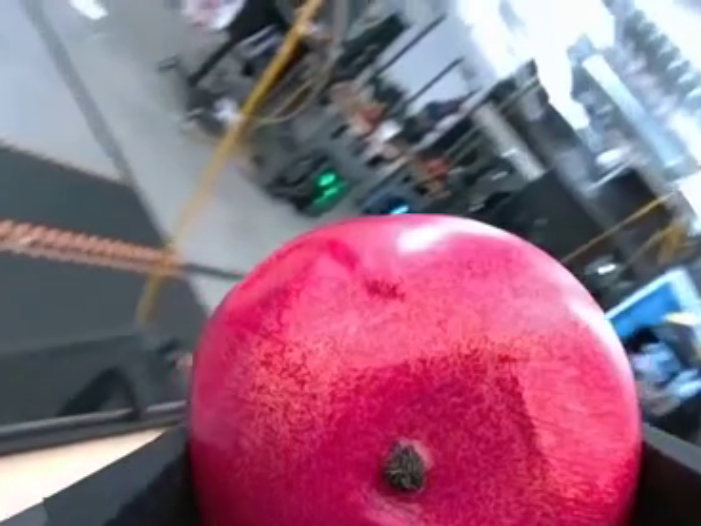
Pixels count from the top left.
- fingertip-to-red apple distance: 2.8 centimeters.
